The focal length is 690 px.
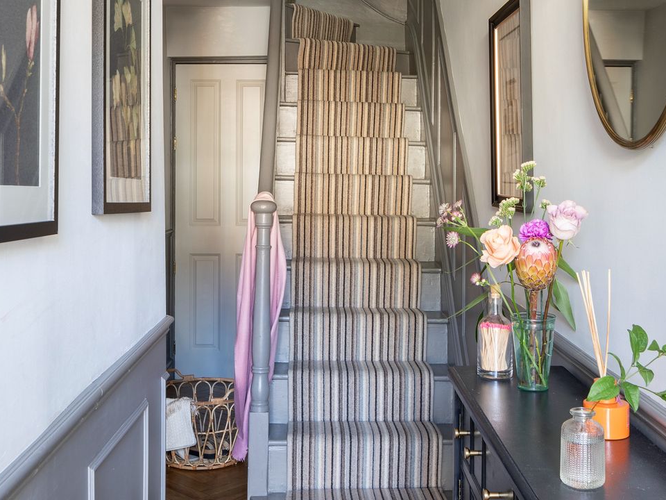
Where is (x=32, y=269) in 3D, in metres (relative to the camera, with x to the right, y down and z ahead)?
(-0.51, 0.03, 1.19)

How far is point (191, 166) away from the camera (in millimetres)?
5062

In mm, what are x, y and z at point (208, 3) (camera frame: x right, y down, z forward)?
(-899, -1777, 4997)

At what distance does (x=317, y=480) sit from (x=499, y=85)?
180 centimetres

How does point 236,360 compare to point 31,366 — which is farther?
point 236,360

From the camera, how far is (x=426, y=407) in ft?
10.5

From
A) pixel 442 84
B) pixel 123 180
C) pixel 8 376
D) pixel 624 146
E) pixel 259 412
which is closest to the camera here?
pixel 8 376

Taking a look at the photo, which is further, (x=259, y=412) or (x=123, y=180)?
(x=259, y=412)

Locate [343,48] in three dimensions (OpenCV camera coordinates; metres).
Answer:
(0.07, -1.33, 4.55)

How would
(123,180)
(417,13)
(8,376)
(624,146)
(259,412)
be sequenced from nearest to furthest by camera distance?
1. (8,376)
2. (624,146)
3. (123,180)
4. (259,412)
5. (417,13)

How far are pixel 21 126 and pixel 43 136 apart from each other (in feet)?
0.31

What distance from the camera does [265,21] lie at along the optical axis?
5.03 meters

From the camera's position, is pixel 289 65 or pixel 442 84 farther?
pixel 289 65

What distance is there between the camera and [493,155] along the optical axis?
8.27 feet

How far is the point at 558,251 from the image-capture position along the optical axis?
1559 mm

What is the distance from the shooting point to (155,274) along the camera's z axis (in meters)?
2.30

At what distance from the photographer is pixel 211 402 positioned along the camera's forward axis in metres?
3.54

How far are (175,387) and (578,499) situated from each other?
11.1 ft

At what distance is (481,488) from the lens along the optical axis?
5.00 ft

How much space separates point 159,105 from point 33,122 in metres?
1.24

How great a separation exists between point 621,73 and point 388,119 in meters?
2.88

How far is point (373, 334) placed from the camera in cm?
346

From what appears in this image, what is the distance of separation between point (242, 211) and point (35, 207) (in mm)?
3928
